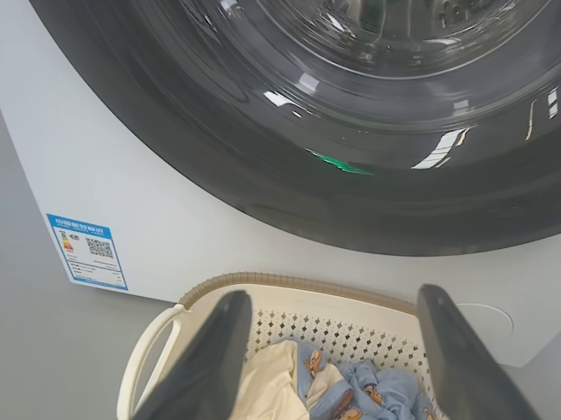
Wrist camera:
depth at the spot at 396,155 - 304 millimetres
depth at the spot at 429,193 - 300 millimetres
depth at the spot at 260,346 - 458 millimetres
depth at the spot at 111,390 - 454 millimetres
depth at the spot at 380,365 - 451 millimetres
